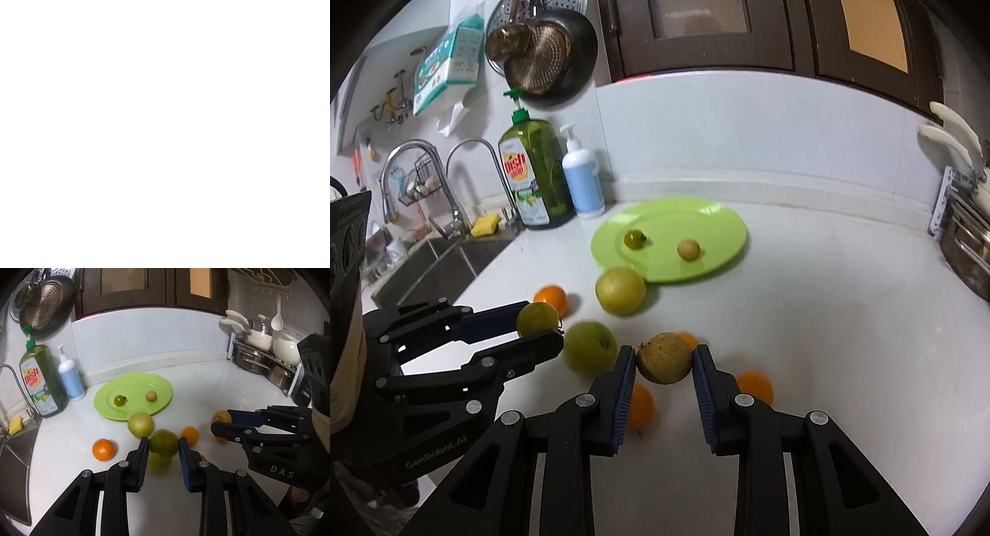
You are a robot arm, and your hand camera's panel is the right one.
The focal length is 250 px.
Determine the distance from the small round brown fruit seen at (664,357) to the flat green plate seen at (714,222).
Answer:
302mm.
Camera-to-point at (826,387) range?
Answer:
174mm.
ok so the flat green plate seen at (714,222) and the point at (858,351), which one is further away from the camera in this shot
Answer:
The flat green plate seen at (714,222).
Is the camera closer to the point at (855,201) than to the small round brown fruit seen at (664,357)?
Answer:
Nope.
